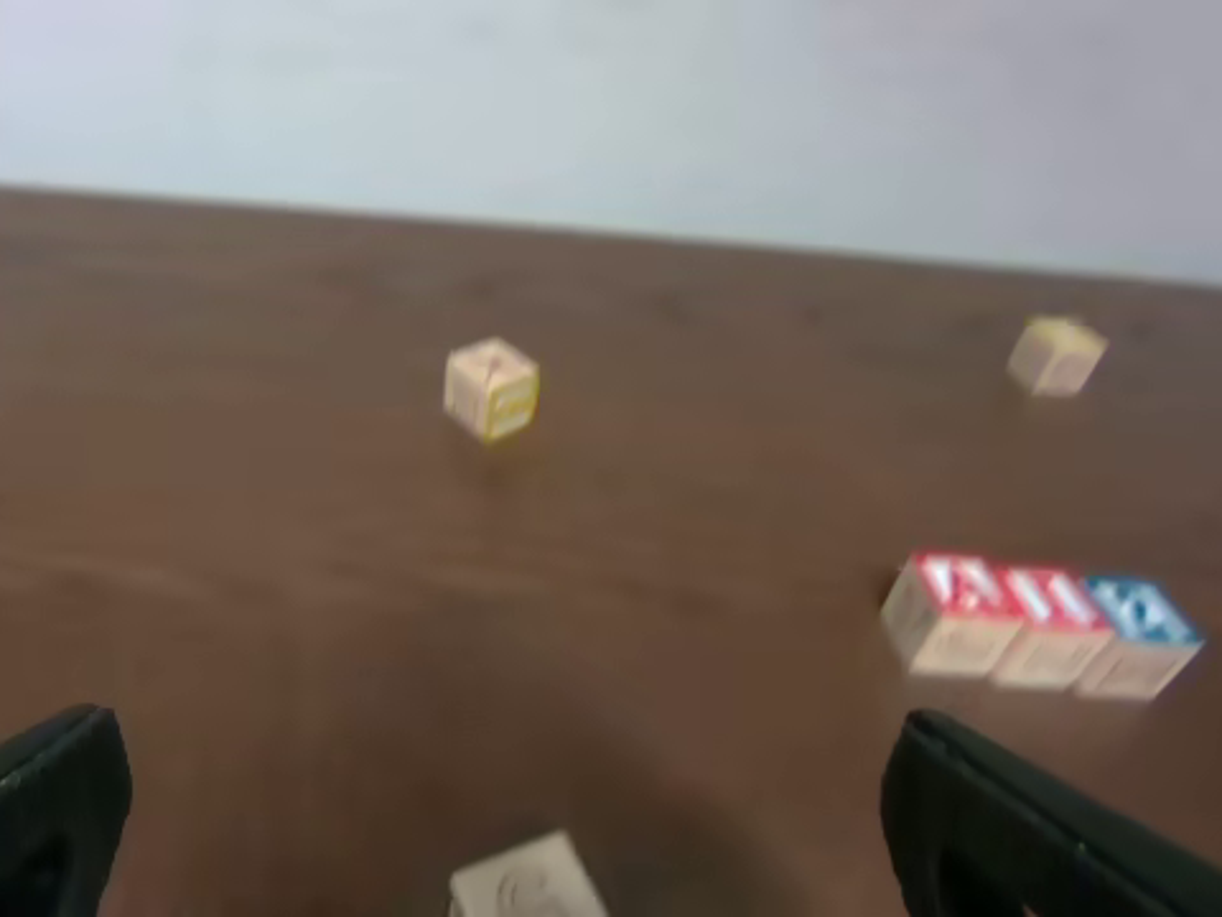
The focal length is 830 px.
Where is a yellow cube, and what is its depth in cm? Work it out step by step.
Pixel: (1062, 347)
Opposite edges: (1037, 393), (1072, 322)
Size in the image = sqrt((1072 - 1037)^2 + (393 - 322)^2) = 79 px
Actual size: about 4.2 cm
Depth = focal length * actual size / size in the image = 830 * 4.2 / 79 = 44.1 cm
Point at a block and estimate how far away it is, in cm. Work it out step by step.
Pixel: (490, 385)
Opposite edges: (492, 340), (492, 439)
Size in the image = 439 - 340 = 99 px
Actual size: about 4.5 cm
Depth = focal length * actual size / size in the image = 830 * 4.5 / 99 = 37.7 cm
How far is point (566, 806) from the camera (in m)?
0.239
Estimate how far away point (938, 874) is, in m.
0.085
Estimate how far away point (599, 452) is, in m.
0.375
